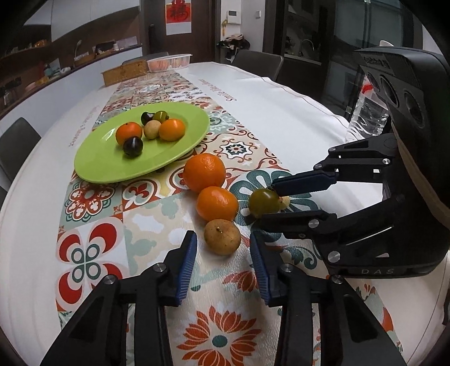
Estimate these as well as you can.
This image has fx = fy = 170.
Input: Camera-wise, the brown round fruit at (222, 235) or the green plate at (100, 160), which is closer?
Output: brown round fruit
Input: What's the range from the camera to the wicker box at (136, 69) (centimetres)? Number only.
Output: 68.1
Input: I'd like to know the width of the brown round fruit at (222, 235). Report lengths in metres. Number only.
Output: 0.026
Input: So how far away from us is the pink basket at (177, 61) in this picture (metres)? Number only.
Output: 0.711
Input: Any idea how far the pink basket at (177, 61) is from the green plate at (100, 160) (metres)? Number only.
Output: 0.830
